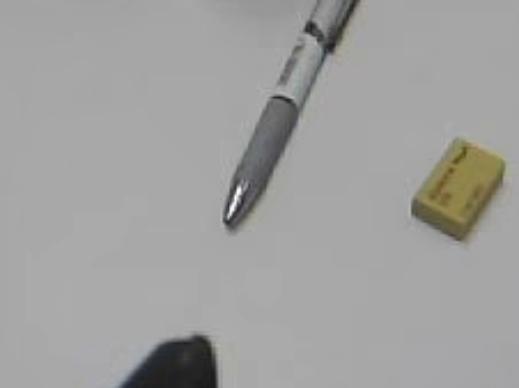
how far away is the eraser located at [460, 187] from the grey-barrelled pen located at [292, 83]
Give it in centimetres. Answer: It's about 7.8cm.
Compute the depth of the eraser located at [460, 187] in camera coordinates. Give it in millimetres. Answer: The camera is 401mm from the eraser located at [460, 187].
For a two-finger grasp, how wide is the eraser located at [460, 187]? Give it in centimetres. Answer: Maybe 2.3cm.
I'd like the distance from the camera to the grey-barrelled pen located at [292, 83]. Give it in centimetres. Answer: I'd say 43.0cm.
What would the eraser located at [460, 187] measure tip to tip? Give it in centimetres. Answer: It measures roughly 3.5cm.
